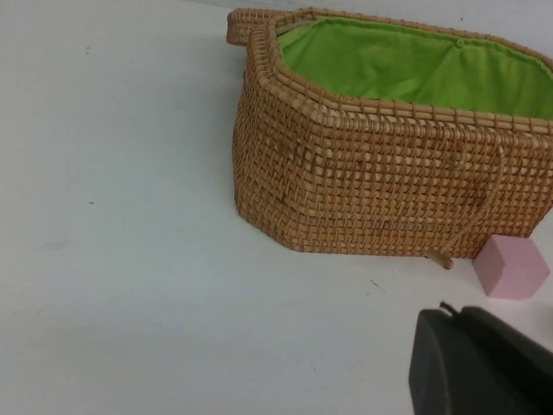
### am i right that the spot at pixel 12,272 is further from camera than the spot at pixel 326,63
nope

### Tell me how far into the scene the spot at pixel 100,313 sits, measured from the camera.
The depth is 32.1 cm.

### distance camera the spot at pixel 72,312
About 31.8 cm.

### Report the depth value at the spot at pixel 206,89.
Roughly 55.3 cm from the viewpoint.

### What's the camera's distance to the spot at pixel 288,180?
36.7 cm.

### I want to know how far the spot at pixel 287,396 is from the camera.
Depth: 30.7 cm.

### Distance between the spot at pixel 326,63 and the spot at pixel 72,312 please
~29.4 cm

